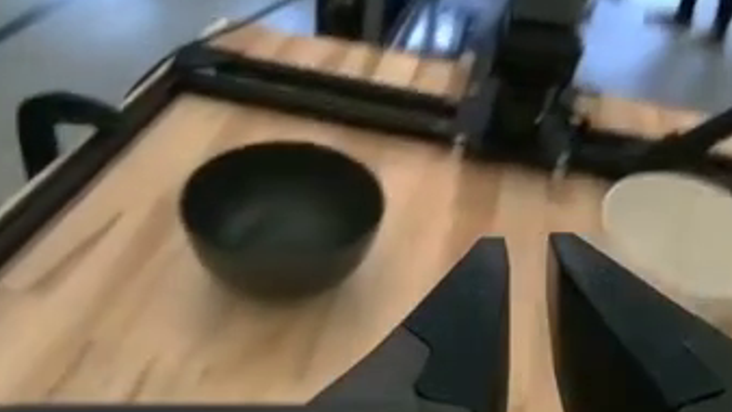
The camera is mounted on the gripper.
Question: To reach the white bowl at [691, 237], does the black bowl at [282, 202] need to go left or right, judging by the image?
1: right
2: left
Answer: 1

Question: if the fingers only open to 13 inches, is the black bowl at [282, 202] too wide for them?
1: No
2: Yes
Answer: 1

